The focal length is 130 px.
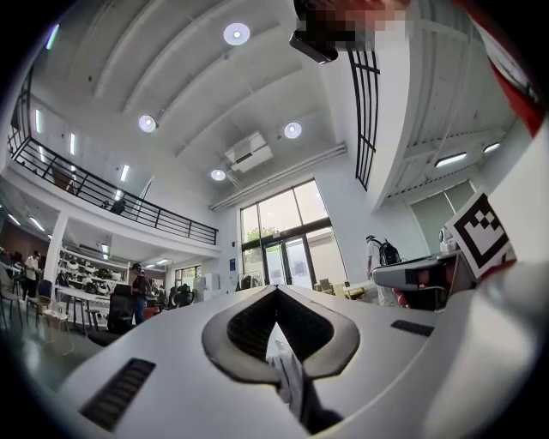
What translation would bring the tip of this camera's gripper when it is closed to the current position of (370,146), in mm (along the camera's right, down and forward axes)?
(2228, -1792, 2227)

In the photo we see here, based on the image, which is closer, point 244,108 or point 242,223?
point 244,108

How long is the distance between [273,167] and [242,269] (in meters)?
4.752

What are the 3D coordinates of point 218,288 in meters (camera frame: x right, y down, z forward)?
(-2.478, 3.039, 5.154)

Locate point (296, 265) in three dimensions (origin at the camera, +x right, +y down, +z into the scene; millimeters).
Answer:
(805, 1579, 4402)

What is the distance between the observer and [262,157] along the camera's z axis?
15.566 feet

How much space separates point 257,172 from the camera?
6.068m

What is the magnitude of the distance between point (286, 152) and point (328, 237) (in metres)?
4.154

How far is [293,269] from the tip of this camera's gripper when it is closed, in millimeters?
4652

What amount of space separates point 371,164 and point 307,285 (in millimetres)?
4148

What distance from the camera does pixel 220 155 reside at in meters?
5.274

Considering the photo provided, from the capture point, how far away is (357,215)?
3723 mm

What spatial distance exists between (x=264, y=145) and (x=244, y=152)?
34.11 inches

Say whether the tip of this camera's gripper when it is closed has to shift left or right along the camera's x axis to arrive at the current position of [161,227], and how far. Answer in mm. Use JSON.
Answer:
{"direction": "left", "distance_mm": 4101}

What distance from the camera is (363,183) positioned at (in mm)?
3727

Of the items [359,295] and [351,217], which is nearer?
[359,295]

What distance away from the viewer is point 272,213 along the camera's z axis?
5.553 m

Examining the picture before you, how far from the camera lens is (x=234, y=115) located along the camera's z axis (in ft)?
12.783

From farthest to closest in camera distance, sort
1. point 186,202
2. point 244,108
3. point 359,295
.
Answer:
point 186,202
point 244,108
point 359,295

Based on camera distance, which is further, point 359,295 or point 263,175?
point 263,175

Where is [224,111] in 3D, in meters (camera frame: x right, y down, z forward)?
(-1.809, -4.047, 3.725)

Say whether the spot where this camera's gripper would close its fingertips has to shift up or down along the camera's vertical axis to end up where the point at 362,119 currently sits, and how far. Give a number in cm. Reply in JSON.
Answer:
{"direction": "up", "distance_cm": 241.6}

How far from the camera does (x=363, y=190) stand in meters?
3.828

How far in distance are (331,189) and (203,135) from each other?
17.819 ft

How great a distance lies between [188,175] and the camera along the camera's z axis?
5431mm

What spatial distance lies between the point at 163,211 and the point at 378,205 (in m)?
7.173

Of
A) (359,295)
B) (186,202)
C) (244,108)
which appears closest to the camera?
(359,295)
